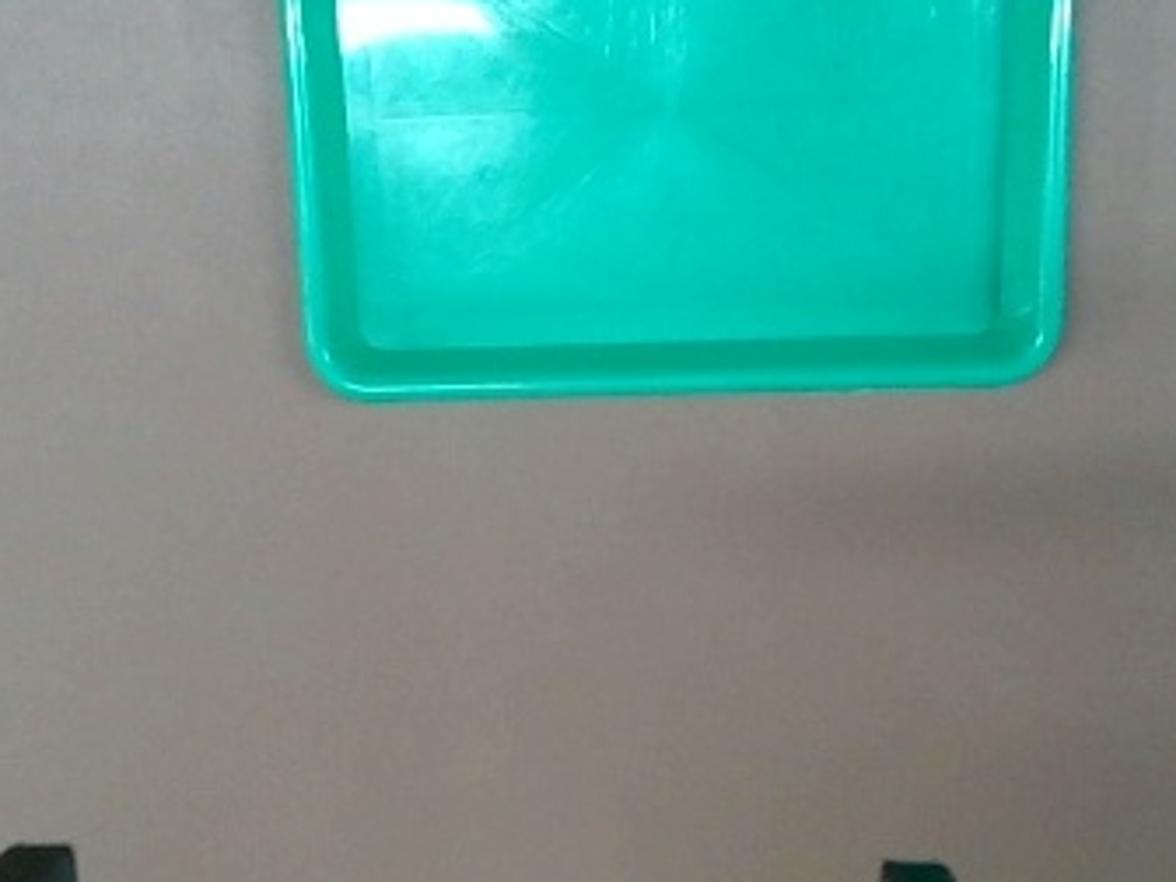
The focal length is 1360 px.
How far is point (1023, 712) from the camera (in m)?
0.663
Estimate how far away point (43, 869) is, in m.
0.141
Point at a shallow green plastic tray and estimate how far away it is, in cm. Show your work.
Position in the image: (680, 82)
Opposite edges: (291, 115), (1067, 78)
Apparent size = √((1067 − 291)² + (115 − 78)²) = 777 px
Real size ≈ 33.6 cm
Distance = focal length × real size ÷ apparent size = 1360 × 33.6 ÷ 777 = 58.8 cm
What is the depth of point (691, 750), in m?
0.675
